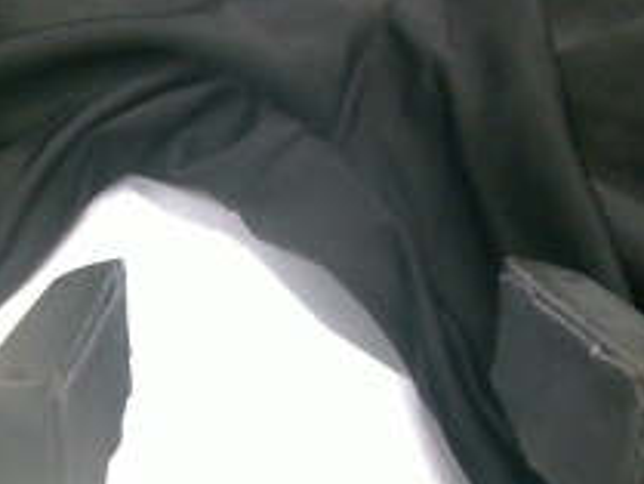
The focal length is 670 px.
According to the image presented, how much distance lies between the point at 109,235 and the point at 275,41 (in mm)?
63

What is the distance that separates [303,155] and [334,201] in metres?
0.016

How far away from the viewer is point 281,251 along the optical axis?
12.7 cm

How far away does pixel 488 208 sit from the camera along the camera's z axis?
0.407ft

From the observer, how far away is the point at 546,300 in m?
0.091

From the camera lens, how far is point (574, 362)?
8.2 cm

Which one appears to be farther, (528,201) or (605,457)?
(528,201)

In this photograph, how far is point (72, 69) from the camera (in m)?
0.161

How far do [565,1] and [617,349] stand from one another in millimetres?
130

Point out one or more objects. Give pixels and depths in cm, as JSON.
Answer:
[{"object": "cloth", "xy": [217, 47], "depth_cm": 16.0}]

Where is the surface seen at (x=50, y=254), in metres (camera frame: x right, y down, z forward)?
(-0.058, 0.003, 0.137)

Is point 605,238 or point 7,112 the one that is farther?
point 7,112

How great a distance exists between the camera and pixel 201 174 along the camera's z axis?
0.479ft

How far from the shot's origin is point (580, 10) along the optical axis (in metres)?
0.178

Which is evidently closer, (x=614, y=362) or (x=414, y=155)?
(x=614, y=362)

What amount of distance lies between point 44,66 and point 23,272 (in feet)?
0.186

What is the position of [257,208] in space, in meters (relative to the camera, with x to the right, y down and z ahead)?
(-0.013, -0.007, 0.135)

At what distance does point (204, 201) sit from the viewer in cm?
14.2
